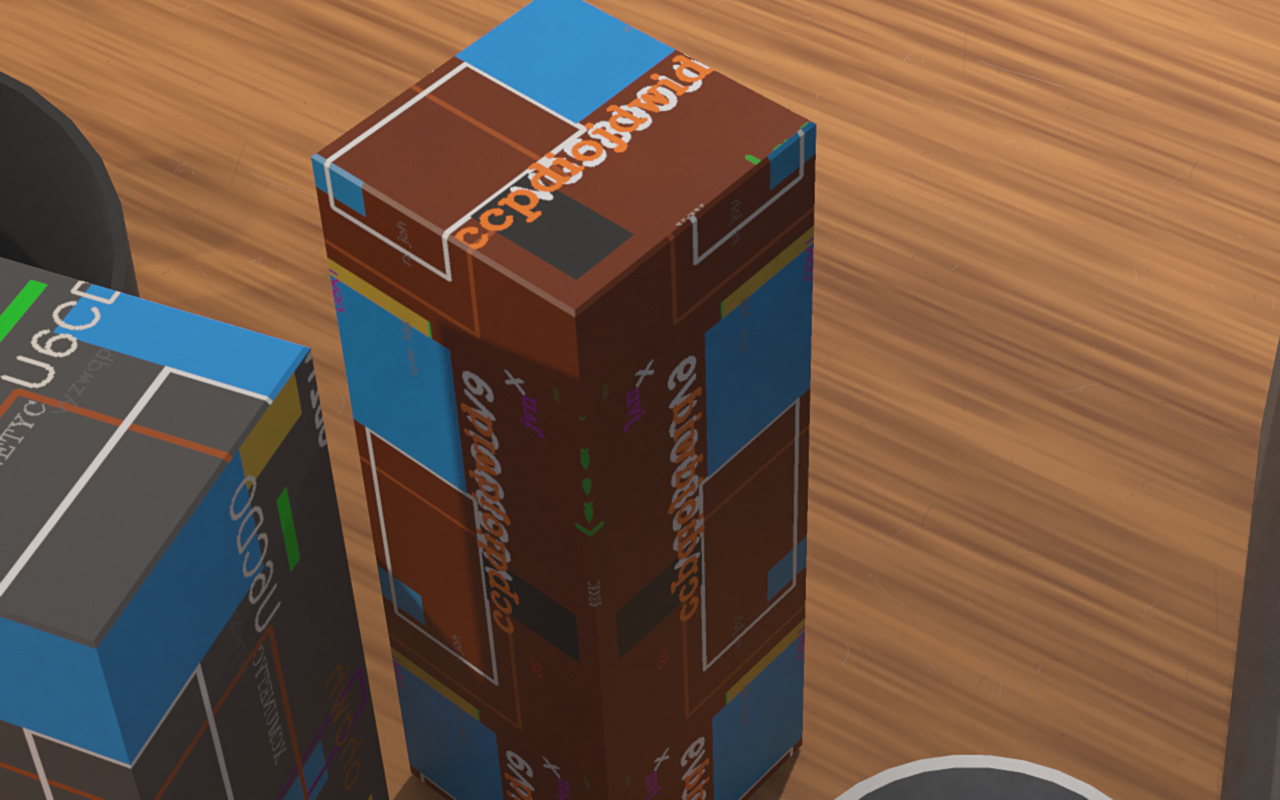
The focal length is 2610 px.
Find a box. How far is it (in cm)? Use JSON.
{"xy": [582, 410], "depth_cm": 47.7}
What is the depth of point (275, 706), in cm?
47.8
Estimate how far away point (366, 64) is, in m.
0.825
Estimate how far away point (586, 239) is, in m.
0.472
